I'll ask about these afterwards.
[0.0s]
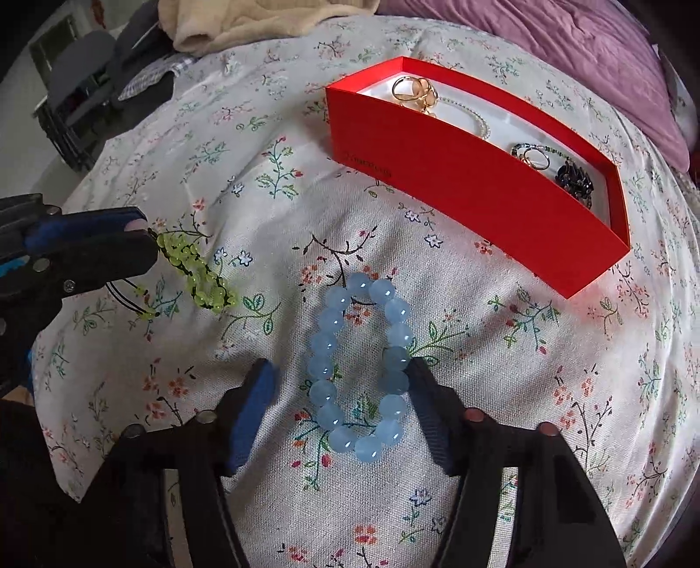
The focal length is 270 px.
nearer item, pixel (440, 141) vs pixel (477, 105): pixel (440, 141)
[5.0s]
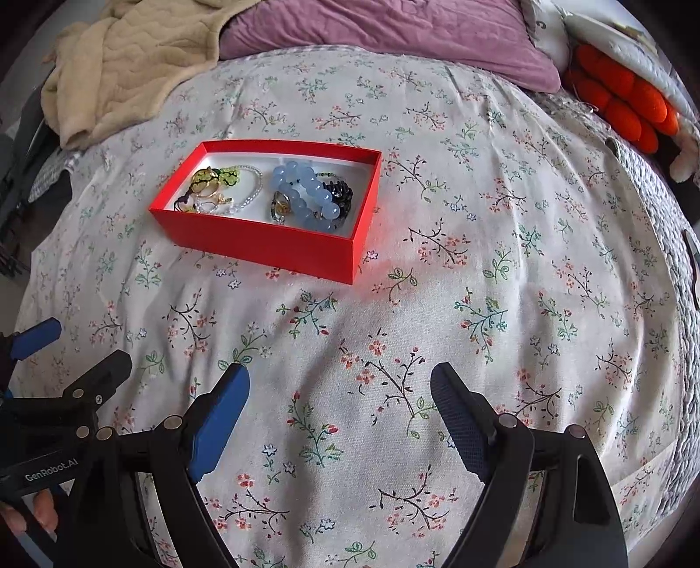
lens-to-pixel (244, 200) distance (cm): 20.2
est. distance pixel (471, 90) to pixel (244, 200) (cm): 36.4
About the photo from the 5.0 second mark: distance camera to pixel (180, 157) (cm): 27.8
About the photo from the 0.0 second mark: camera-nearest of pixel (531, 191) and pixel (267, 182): pixel (531, 191)
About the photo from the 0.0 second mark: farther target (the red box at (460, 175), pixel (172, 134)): pixel (172, 134)
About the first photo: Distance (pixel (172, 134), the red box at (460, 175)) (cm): 30.1
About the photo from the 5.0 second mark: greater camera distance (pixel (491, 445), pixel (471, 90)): pixel (471, 90)
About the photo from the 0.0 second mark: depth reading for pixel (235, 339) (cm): 12.4
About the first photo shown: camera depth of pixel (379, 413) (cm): 11.0
